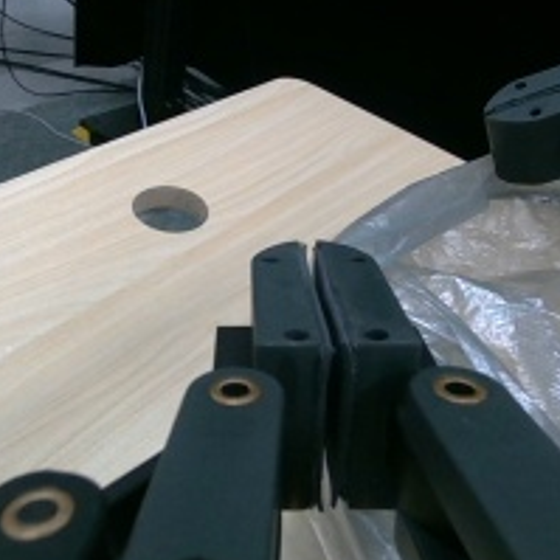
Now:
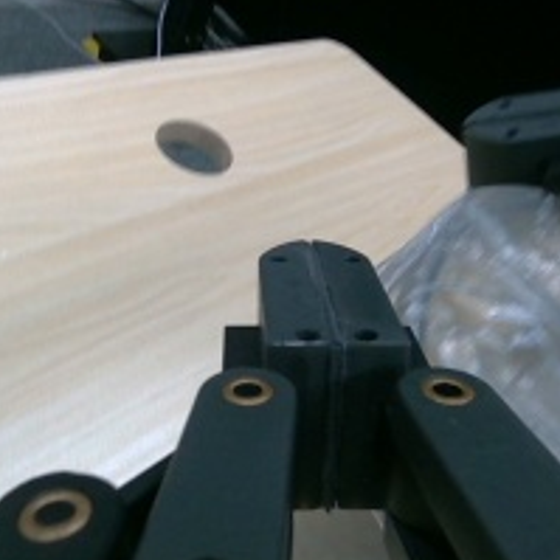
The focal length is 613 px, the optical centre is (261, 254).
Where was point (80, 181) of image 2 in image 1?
[69, 265]
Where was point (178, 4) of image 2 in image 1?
[152, 74]
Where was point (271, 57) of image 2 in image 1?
[231, 107]
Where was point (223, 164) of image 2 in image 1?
[201, 218]
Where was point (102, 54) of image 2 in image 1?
[93, 139]
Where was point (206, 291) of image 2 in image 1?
[204, 339]
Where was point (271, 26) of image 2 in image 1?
[243, 73]
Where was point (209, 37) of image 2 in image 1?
[189, 98]
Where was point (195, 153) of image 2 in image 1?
[173, 214]
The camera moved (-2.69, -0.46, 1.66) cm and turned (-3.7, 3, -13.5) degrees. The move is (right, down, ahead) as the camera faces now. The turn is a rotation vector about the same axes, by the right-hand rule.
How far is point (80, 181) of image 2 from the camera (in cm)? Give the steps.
Match in image 1: (69, 265)
Lens distortion: small
Without the rotation = (69, 265) rotated by (3.7, -3, 13.5) degrees = (40, 176)
Parallax in x = 40 - 80 = -40 px
Pixels from centre = 40 - 261 = -221 px
Depth = (focal length * move right - pixels from centre * move ahead) / parallax = (613 * (-2.69) - (-221) * 1.66) / (-40) = (-1648.97 - (-366.86)) / (-40) = -1282.11 / (-40) = 32.1 cm
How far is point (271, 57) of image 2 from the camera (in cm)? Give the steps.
Match in image 1: (231, 107)
Lens distortion: small
Without the rotation = (231, 107) rotated by (3.7, -3, 13.5) degrees = (239, 58)
Parallax in x = 239 - 271 = -32 px
Pixels from centre = 239 - 261 = -22 px
Depth = (focal length * move right - pixels from centre * move ahead) / parallax = (613 * (-2.69) - (-22) * 1.66) / (-32) = (-1648.97 - (-36.52)) / (-32) = -1612.45 / (-32) = 50.4 cm
